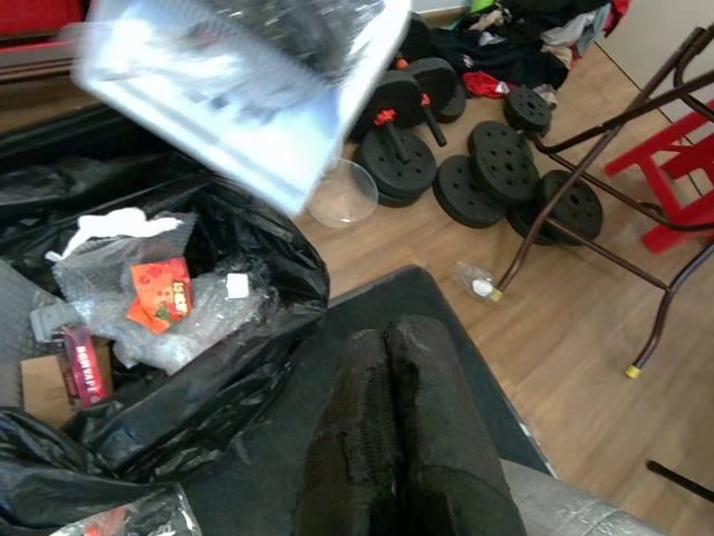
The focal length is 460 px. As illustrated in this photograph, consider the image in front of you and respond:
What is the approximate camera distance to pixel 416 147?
3.662ft

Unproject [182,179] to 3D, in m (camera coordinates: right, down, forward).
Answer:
(-0.251, -0.119, 0.625)

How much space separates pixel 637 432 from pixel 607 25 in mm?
1283

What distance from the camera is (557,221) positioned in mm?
1083

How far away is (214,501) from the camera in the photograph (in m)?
0.69

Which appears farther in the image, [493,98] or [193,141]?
[493,98]

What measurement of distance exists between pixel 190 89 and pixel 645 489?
1.19 meters

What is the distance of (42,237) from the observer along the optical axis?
56.5 cm

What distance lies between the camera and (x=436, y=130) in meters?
1.11

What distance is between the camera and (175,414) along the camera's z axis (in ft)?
1.75

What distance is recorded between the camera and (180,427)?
53.8cm

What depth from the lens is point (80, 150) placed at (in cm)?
57.8

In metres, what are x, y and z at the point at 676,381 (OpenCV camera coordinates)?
(0.813, 0.303, 1.173)

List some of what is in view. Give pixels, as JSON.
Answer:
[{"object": "clear cup", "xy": [340, 192]}]

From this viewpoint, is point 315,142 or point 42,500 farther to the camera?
point 42,500

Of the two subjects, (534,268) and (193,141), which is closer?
(193,141)

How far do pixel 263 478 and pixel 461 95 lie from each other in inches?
44.13

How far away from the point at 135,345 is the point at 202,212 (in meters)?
0.21
